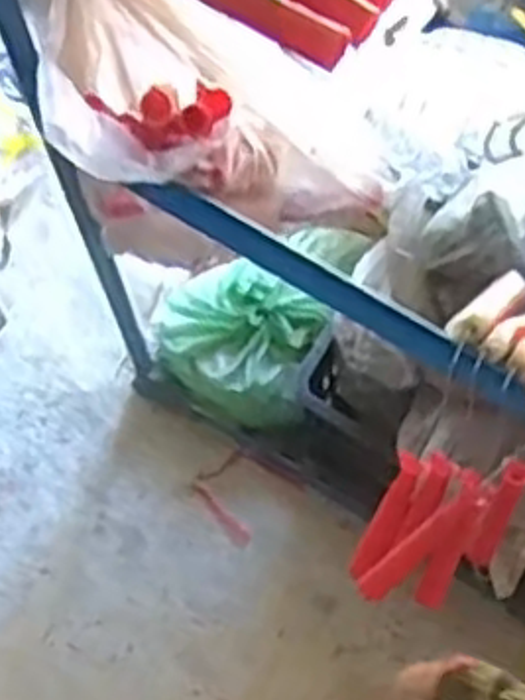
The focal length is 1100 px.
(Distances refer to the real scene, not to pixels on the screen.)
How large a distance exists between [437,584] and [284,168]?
394 mm

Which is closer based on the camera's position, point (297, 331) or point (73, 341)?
point (297, 331)

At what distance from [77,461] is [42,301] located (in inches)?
8.45

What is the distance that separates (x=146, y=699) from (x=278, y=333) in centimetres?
40.0

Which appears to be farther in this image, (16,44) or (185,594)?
(185,594)

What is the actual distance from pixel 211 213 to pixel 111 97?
17.1 centimetres

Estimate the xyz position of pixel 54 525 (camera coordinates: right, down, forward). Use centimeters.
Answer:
(-22.3, 18.8, 117.4)

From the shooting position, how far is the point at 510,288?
77.1cm

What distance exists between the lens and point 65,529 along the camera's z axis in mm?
1169

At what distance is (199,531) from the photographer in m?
1.143

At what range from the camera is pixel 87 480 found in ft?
3.934

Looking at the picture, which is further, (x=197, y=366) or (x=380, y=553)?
(x=197, y=366)

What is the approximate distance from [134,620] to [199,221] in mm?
487

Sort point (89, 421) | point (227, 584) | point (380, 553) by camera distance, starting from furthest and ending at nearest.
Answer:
point (89, 421), point (227, 584), point (380, 553)

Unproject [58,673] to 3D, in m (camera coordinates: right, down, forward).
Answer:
(-0.208, 0.328, 1.098)

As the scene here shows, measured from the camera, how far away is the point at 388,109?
1.289 metres

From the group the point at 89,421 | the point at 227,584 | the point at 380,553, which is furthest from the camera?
the point at 89,421

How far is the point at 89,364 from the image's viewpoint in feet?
4.186

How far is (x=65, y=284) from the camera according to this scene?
1326 mm

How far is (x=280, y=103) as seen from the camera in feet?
4.083

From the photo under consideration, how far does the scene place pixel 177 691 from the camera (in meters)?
1.092

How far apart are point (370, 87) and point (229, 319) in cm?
35.5

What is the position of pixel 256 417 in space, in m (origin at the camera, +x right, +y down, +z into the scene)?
(-0.006, 0.072, 1.165)
